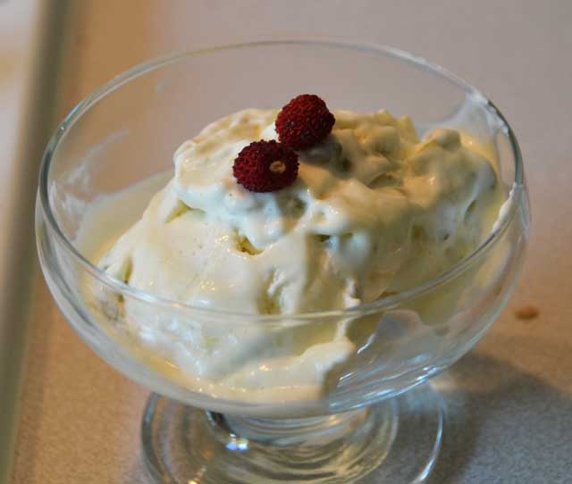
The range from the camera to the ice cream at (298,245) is 25.6 cm.
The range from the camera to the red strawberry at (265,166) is 25.5 cm.
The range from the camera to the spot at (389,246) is 26.0 cm.
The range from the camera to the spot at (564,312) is 32.6 cm.
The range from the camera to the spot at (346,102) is 34.4 cm.
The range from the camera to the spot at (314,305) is 25.6 cm.
